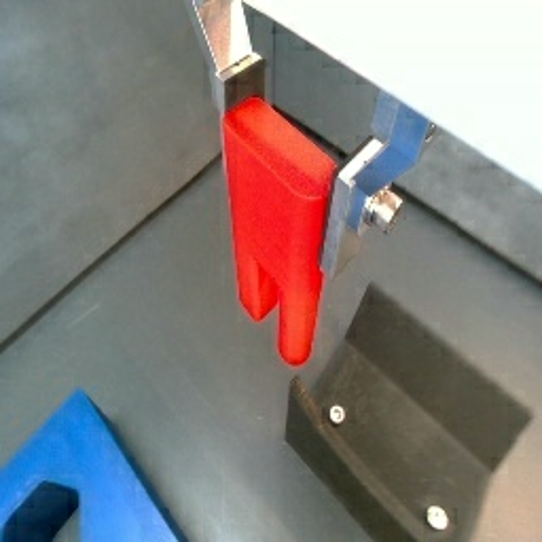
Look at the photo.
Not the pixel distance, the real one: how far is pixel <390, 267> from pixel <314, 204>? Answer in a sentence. That's roughly 21.1 cm.
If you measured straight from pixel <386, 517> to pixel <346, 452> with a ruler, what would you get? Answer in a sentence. It's about 3.2 cm.
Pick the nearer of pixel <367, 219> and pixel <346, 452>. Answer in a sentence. It's pixel <367, 219>.
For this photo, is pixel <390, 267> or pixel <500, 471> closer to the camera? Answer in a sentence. The nearer one is pixel <500, 471>.
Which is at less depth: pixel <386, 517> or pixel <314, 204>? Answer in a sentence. Pixel <314, 204> is in front.
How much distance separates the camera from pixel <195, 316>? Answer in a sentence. It's 28.7 cm away.
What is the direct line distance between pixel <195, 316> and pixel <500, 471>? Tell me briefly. About 24.2 cm, straight-line.
